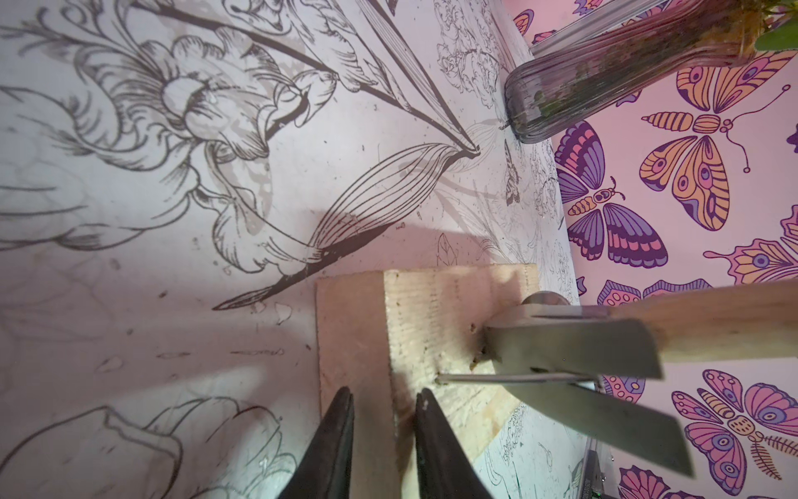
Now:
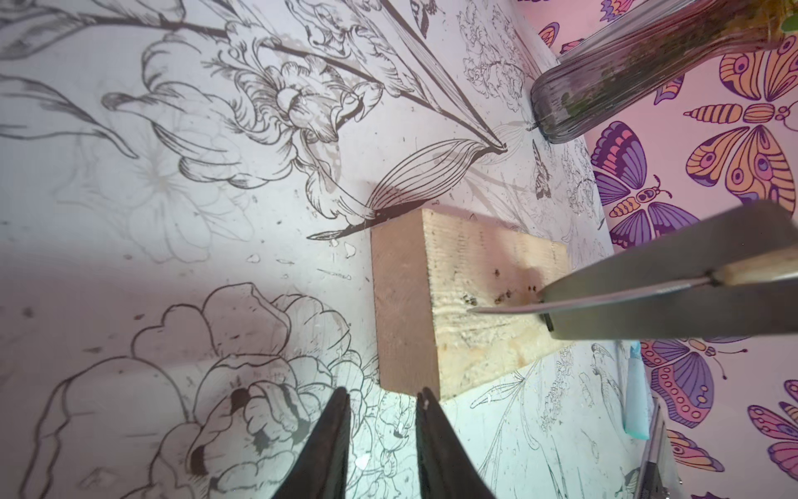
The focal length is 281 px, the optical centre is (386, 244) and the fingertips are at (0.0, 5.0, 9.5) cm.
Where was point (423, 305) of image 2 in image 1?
[383, 407]
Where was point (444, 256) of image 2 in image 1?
[412, 332]
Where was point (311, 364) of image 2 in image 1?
[218, 496]
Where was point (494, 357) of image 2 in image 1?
[468, 441]
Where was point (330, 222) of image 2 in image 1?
[253, 278]
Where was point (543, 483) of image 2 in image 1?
out of view
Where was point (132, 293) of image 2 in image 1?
out of view
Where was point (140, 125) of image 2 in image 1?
out of view
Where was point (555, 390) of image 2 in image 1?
[517, 411]
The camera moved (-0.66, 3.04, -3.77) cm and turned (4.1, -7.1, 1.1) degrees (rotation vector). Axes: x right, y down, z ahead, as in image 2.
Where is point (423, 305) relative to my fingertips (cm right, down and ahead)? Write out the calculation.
In image 1: (383, 407)
Lens distortion: small
Corrected for the turn = (383, 407) rotated by (-4.1, 7.1, -1.1) degrees = (422, 436)
Disparity in y = 436 - 305 = 131 px
Pixels from centre = 436 - 244 = 192 px
Depth = (focal length · move down - pixels from centre · move ahead) / disparity = (281 · 3.04 - 192 · (-3.77)) / 131 = (854.24 - (-723.84)) / 131 = 1578.08 / 131 = 12.0 cm
Right of the camera = (x - centre x) · depth / focal length = (423 - 386) · 12.0 / 281 = 1.6 cm
Down from the camera = (y - centre y) · depth / focal length = (305 - 244) · 12.0 / 281 = 2.6 cm
From the fingertips = (right, down, depth) - fingertips = (1.6, 2.6, 12.0) - (0.0, 5.0, 9.5) = (1.6, -2.4, 2.5) cm
Between the fingers? no
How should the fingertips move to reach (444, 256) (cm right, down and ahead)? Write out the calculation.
In image 1: (412, 332)
Lens distortion: small
Corrected for the turn = (412, 332) rotated by (-4.1, 7.1, -1.1) degrees = (451, 356)
Disparity in y = 356 - 256 = 100 px
Pixels from centre = 356 - 244 = 112 px
Depth = (focal length · move down - pixels from centre · move ahead) / disparity = (281 · 3.04 - 112 · (-3.77)) / 100 = (854.24 - (-422.24)) / 100 = 1276.48 / 100 = 12.8 cm
Right of the camera = (x - centre x) · depth / focal length = (444 - 386) · 12.8 / 281 = 2.6 cm
Down from the camera = (y - centre y) · depth / focal length = (256 - 244) · 12.8 / 281 = 0.5 cm
From the fingertips = (right, down, depth) - fingertips = (2.6, 0.5, 12.8) - (0.0, 5.0, 9.5) = (2.6, -4.5, 3.3) cm
Between the fingers? no
